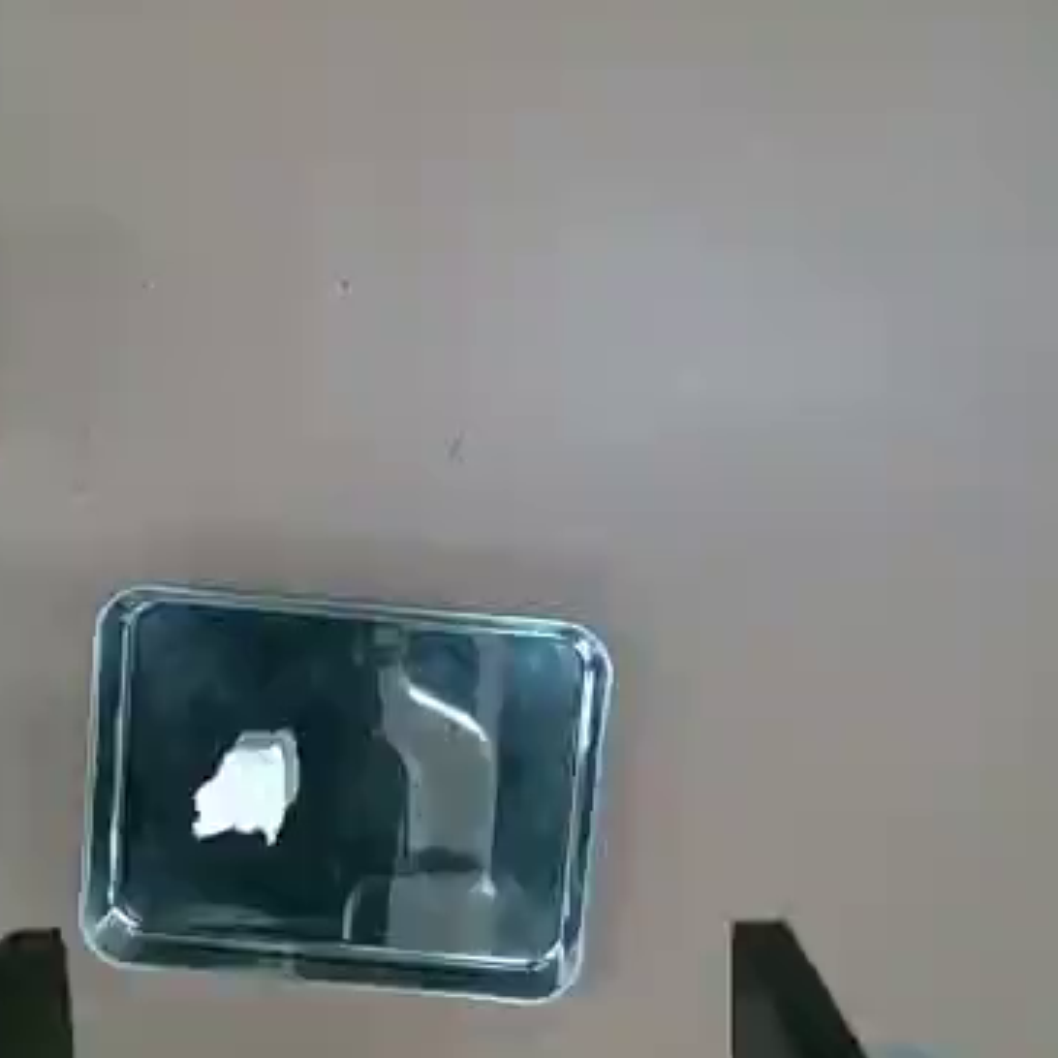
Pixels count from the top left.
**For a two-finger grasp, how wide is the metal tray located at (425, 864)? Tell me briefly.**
I'd estimate 26.6 cm.

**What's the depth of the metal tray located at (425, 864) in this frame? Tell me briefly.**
The metal tray located at (425, 864) sits about 59.1 cm away.

